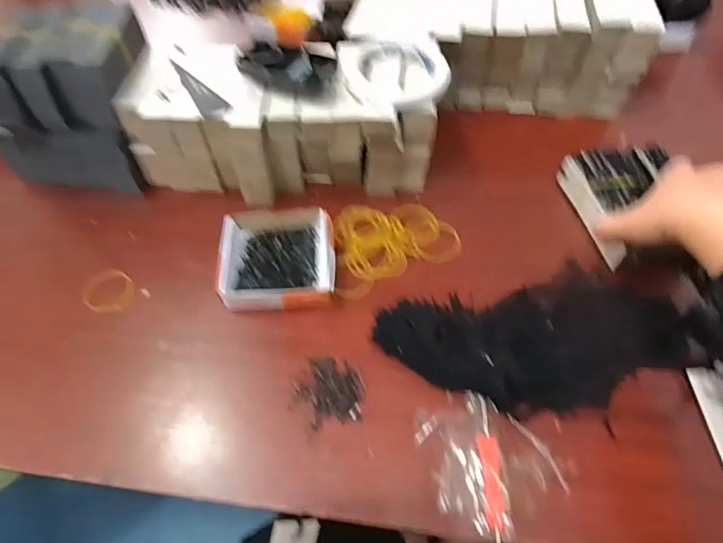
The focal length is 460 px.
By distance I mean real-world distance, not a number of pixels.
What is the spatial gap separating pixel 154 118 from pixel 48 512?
0.96m

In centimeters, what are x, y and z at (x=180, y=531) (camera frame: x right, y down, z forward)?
(-40.7, 58.3, 98.1)

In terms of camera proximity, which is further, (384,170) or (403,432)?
(384,170)

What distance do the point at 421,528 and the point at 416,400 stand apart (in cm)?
9.9

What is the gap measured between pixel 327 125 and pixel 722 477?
446 millimetres

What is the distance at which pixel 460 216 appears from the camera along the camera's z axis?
1.758 ft

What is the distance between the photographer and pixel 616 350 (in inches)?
16.56

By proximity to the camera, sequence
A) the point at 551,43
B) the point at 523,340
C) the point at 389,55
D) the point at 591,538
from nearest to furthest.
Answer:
the point at 591,538 → the point at 523,340 → the point at 389,55 → the point at 551,43

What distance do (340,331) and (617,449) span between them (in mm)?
247

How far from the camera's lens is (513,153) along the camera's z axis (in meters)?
0.60

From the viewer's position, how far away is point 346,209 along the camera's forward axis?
53.3 cm

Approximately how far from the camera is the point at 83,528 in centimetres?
94.6

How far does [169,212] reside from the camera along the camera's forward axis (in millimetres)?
525

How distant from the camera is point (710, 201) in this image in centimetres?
38.3

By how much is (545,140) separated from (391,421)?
0.42m

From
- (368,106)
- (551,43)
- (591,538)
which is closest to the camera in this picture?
(591,538)

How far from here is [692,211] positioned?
14.65 inches

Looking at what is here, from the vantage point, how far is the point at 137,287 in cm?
46.8

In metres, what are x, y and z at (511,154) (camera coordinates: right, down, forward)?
(0.185, -0.146, 0.597)

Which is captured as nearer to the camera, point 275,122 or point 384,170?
point 275,122

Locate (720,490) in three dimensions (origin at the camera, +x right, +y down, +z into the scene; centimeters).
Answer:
(27.0, 16.6, 36.4)

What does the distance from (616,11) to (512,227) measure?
28.6 centimetres

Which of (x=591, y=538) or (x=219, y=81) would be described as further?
(x=219, y=81)
